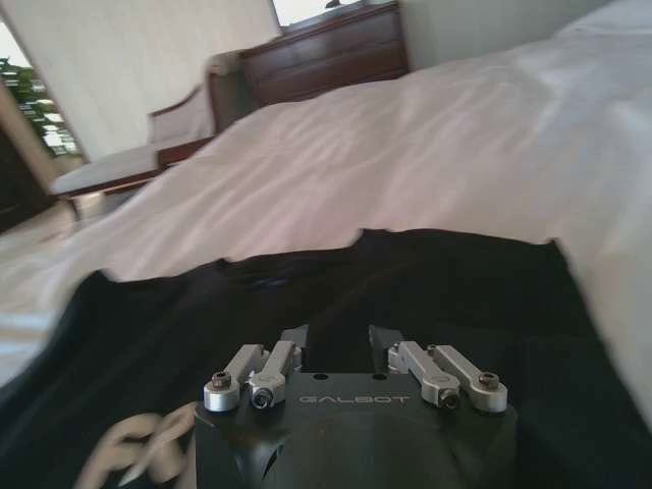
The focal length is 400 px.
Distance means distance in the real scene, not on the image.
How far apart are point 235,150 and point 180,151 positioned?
0.734m

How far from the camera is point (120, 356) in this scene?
12.63 inches

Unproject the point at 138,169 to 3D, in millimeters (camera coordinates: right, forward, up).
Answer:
(-1444, 3129, 617)

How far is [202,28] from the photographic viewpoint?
320.8 cm

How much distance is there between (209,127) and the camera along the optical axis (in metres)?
2.867

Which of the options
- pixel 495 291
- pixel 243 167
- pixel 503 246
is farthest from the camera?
pixel 243 167

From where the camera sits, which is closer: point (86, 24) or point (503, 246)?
point (503, 246)

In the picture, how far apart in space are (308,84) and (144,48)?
1606 millimetres

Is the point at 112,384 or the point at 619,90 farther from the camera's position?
the point at 619,90

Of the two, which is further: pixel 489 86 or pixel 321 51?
pixel 321 51

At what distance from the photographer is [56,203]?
438.8cm

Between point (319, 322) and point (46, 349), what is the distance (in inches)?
8.83

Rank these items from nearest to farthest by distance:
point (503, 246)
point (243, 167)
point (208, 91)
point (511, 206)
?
point (503, 246) < point (511, 206) < point (243, 167) < point (208, 91)

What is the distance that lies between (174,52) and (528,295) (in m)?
3.765

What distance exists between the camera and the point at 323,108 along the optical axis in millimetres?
1114

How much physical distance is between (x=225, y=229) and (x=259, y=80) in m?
2.660

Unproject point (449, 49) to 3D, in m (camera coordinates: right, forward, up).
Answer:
(0.968, 2.987, 1.498)

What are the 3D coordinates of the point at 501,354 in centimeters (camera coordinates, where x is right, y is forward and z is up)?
(10.7, 23.5, -6.3)

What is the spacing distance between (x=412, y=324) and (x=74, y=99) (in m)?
4.434

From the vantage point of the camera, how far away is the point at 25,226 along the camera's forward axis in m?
3.827

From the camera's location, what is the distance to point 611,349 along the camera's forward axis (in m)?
0.228

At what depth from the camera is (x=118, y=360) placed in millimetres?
318

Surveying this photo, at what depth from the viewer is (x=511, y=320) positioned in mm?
258
